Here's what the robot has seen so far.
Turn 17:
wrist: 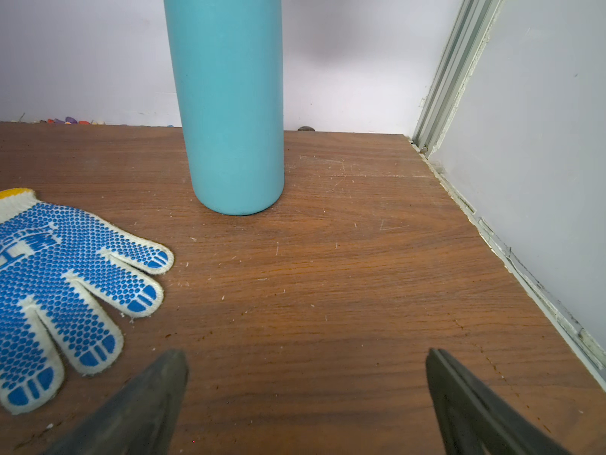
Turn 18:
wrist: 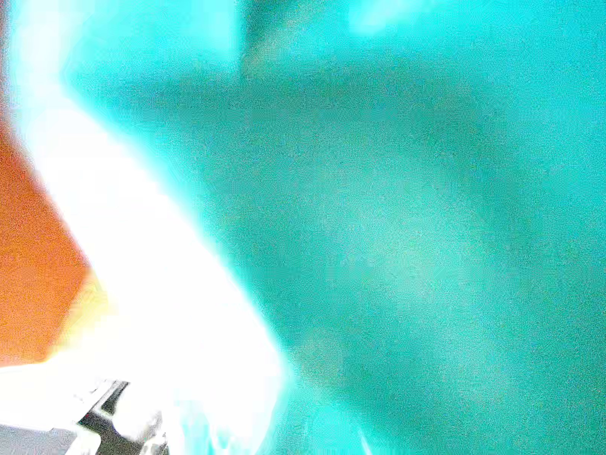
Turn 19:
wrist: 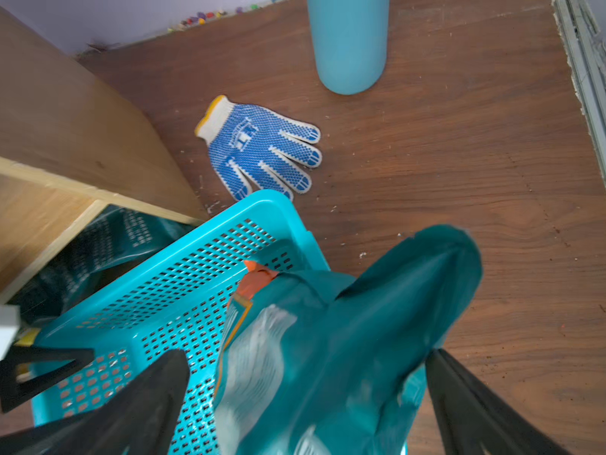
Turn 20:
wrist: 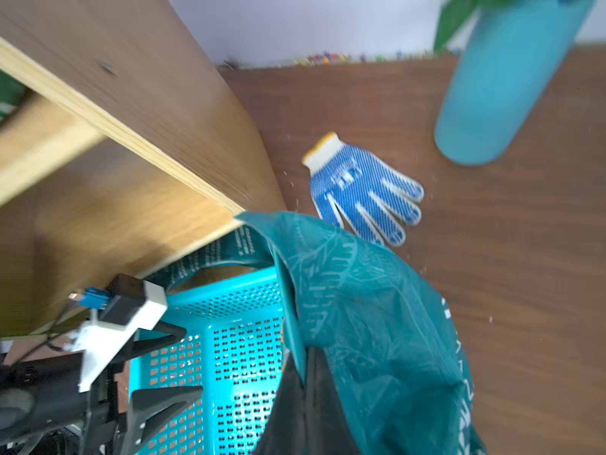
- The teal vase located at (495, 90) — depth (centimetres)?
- Roughly 26.1 cm from the viewpoint.
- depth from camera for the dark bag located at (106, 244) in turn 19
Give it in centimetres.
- Roughly 31.1 cm from the viewpoint.
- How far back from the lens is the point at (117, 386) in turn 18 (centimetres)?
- Roughly 21.2 cm.
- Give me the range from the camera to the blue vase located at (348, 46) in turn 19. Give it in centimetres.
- About 29.7 cm.
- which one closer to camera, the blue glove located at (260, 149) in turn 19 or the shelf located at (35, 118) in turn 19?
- Looks like the shelf.
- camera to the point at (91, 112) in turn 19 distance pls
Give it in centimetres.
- The point at (91, 112) in turn 19 sits about 28.3 cm away.
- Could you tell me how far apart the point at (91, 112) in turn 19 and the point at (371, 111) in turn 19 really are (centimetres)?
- My estimate is 34.7 cm.
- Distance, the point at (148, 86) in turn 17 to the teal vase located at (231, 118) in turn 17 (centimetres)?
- Somewhere around 28.1 cm.
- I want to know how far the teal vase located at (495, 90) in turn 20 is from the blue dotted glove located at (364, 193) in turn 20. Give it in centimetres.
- They're about 19.4 cm apart.
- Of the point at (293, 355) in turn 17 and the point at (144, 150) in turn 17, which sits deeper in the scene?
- The point at (144, 150) in turn 17 is farther.
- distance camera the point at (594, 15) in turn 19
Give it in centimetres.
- Roughly 32.6 cm.
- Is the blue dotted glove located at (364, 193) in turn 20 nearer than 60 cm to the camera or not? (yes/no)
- Yes
